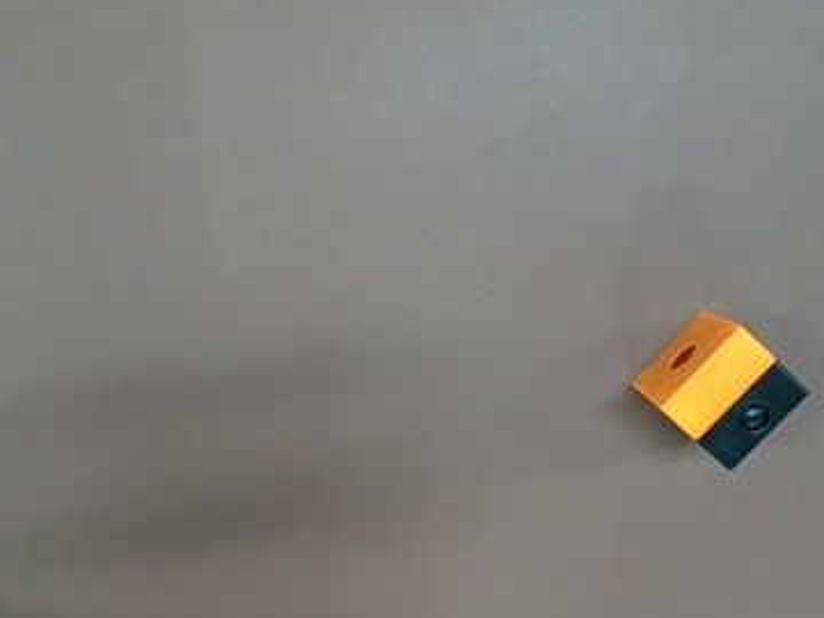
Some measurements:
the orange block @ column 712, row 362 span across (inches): 3
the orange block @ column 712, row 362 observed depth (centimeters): 55
